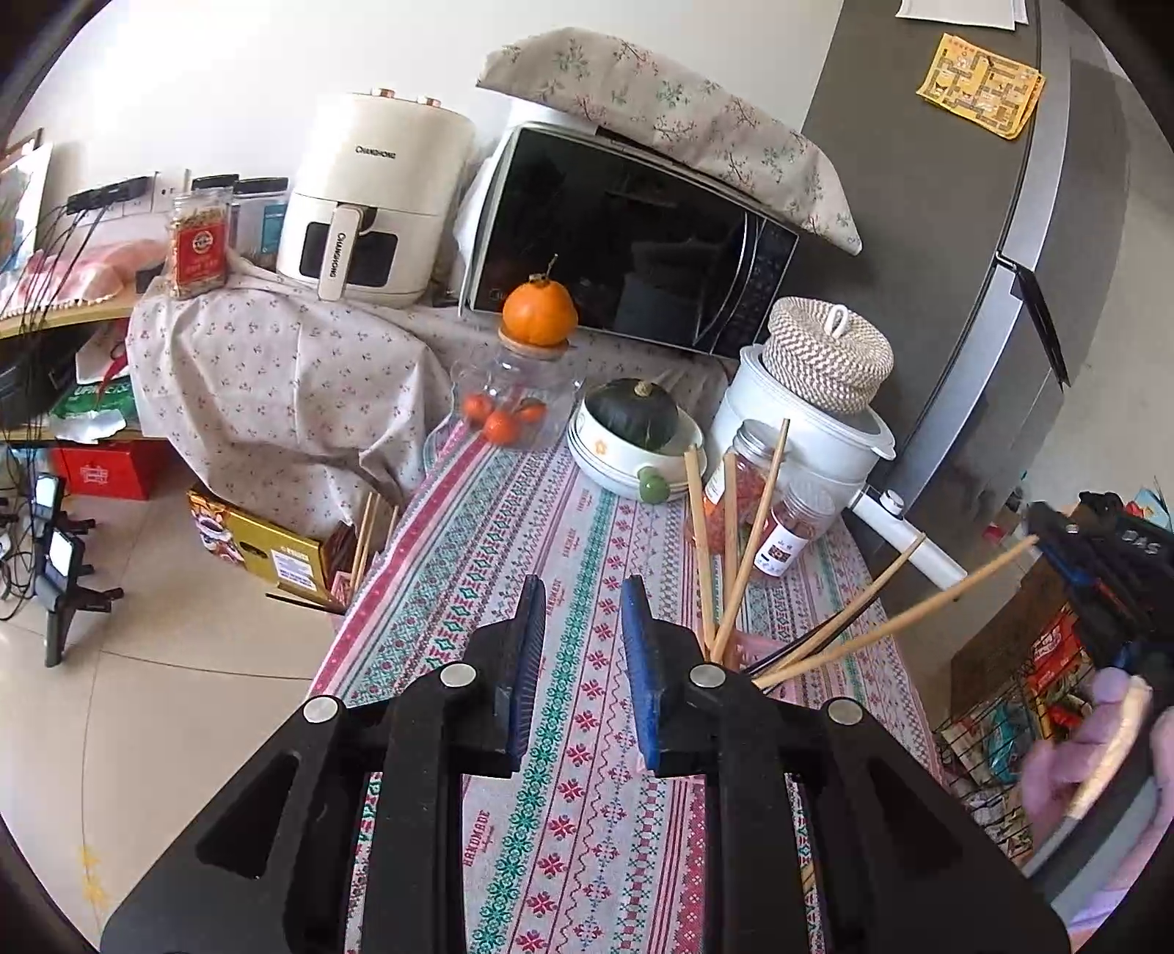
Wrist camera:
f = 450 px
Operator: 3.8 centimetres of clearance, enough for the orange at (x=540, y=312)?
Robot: Nope.
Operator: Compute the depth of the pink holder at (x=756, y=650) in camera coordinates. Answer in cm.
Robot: 27.5 centimetres.
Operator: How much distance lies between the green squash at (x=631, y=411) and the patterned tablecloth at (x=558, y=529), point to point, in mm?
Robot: 155 millimetres.
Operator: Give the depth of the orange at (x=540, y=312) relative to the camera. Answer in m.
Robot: 0.450 metres.
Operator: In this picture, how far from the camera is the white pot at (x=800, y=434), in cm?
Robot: 46.2 centimetres.
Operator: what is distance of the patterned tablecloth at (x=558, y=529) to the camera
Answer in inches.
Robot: 17.8 inches.
